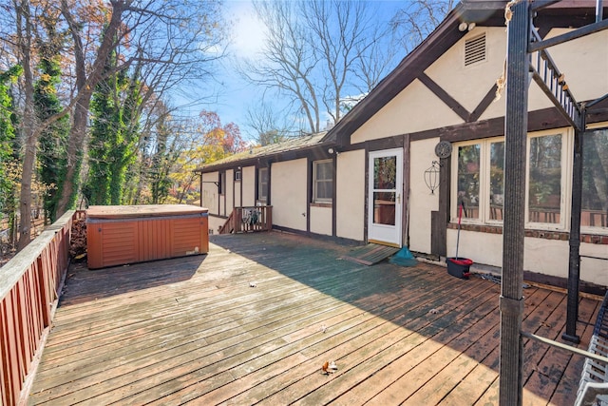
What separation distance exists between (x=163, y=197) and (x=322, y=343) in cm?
1917

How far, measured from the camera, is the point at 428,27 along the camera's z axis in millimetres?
11578

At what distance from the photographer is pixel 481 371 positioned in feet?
6.82

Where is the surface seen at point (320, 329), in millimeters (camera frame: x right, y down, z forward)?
(158, 1198, 2664)

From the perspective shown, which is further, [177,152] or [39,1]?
[177,152]

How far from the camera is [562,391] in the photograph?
1868 millimetres

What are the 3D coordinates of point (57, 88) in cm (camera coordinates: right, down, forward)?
(-998, -461, 1137)

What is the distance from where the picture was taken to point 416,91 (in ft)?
17.5

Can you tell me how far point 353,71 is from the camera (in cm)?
1630

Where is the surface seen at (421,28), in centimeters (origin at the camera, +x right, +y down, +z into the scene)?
(481, -717, 1152)

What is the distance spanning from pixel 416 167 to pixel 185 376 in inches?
191

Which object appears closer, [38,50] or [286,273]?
[286,273]

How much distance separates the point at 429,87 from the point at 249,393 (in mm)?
5370

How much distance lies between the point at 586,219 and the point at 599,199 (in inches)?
11.0

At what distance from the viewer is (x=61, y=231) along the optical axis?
4.00m

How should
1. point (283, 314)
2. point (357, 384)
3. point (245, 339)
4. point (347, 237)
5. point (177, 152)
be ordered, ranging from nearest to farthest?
point (357, 384) → point (245, 339) → point (283, 314) → point (347, 237) → point (177, 152)

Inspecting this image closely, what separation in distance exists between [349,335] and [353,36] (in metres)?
16.8

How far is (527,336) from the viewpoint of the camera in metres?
1.22

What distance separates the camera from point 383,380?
1967 mm

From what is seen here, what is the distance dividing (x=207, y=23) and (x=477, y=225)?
11728 millimetres

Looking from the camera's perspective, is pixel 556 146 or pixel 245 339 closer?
pixel 245 339

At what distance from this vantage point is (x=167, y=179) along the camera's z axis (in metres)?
18.6

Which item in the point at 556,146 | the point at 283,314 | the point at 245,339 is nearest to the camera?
the point at 245,339
